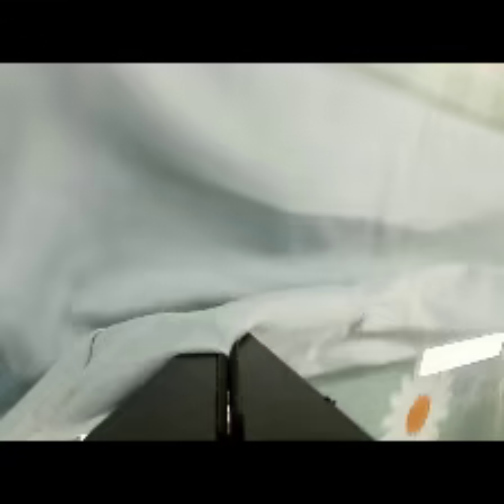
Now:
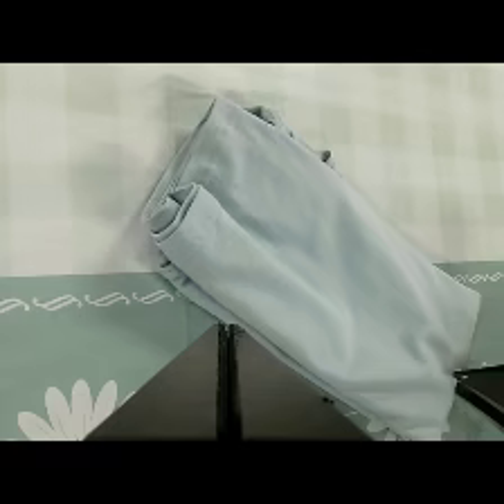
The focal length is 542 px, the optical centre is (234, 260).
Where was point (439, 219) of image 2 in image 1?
out of view
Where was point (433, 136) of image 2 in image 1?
out of view
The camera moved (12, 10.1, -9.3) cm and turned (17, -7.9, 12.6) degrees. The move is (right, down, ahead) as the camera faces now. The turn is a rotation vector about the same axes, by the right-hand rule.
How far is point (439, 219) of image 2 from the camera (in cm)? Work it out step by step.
In image 1: out of view, so can't triangulate
Depth by eye ≈ 57.1 cm
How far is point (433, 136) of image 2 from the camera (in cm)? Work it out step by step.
In image 1: out of view, so can't triangulate
Depth by eye ≈ 58.4 cm
